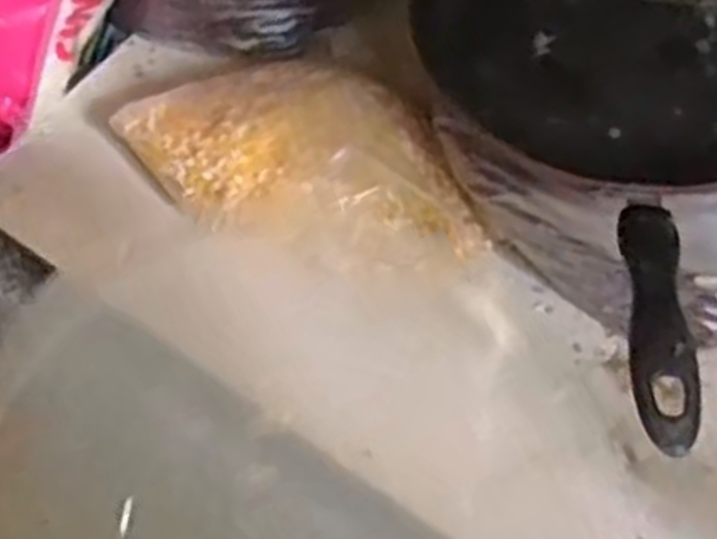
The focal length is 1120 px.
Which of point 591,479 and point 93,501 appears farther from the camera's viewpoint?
point 93,501

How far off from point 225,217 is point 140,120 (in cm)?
8.8

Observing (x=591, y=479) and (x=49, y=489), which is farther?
(x=49, y=489)

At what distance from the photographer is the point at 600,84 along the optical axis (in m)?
0.655

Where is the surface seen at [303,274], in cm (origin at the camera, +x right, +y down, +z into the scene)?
(-3.2, 0.2, 64.8)

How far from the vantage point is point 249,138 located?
65.7cm

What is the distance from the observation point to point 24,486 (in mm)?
676

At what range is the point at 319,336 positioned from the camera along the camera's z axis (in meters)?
0.647

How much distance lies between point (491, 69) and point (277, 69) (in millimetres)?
130

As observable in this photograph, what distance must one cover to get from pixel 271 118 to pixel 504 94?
139mm

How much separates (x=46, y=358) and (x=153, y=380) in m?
0.067

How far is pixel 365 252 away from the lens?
64.9 centimetres

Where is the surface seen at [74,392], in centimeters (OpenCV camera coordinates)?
(-17.3, 7.4, 68.6)

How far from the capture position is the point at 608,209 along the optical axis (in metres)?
0.583

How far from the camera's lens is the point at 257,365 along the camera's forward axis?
0.643 metres

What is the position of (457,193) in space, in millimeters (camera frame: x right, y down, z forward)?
(59, -45, 669)

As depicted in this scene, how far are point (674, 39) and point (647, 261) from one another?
0.197 meters

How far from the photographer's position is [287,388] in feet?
2.107

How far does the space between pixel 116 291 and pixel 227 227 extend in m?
0.072

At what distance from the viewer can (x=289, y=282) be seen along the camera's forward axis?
64.7 centimetres
